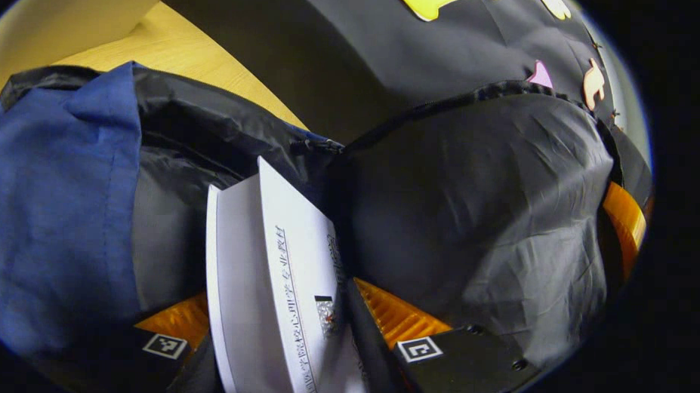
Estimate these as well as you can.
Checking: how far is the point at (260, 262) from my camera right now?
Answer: Around 84 mm.
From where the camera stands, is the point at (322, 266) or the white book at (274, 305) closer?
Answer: I'd say the white book at (274, 305).
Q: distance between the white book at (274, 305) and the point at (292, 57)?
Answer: Just about 444 mm.
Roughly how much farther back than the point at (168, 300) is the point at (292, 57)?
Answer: 268 mm behind.
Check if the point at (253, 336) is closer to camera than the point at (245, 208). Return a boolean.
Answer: true
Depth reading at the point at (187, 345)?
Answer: 57 mm or so.
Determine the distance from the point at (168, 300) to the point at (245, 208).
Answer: Straight line: 80 mm.
